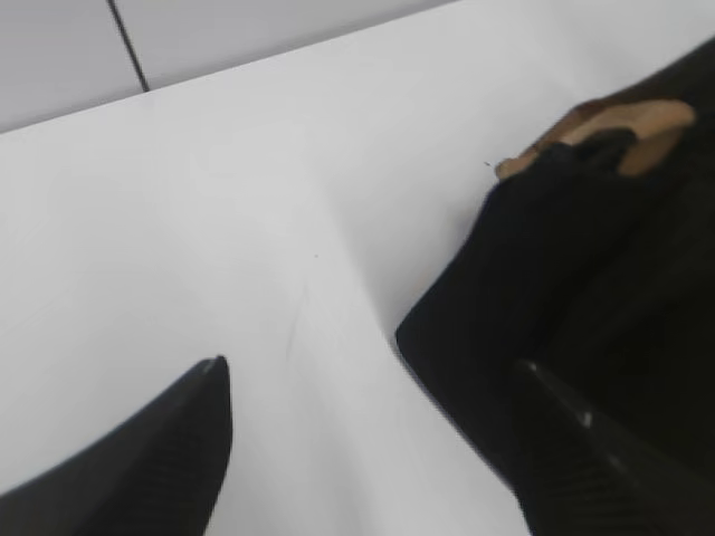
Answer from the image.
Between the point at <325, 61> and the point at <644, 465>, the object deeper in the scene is the point at <325, 61>.
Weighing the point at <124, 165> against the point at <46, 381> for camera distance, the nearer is the point at <46, 381>.
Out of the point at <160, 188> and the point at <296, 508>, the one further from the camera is the point at <160, 188>.
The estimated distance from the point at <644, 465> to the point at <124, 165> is 390 mm.
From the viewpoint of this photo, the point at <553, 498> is 94 mm away.
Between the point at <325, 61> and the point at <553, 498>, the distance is 427 mm.
